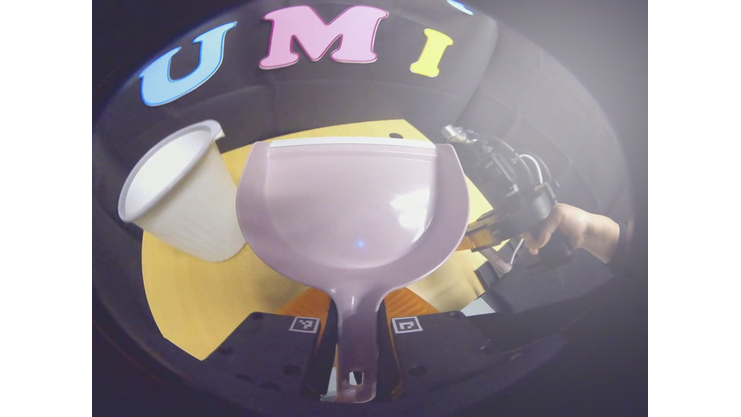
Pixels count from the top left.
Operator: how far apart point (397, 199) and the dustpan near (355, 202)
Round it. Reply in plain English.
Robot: Estimated: 4 centimeters.
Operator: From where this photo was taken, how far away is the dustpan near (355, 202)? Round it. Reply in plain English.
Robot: Its depth is about 15 centimeters.
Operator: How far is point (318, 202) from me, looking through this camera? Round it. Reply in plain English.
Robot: It's roughly 15 centimeters from the lens.
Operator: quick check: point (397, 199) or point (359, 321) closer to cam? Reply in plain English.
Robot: I'd say point (359, 321).
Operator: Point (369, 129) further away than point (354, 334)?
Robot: Yep
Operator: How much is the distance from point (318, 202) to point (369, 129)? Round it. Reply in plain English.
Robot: Around 49 centimeters.
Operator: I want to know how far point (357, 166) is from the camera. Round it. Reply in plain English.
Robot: That's 16 centimeters.
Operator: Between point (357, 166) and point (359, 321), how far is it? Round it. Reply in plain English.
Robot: They're about 14 centimeters apart.
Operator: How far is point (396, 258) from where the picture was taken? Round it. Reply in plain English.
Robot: 14 centimeters.
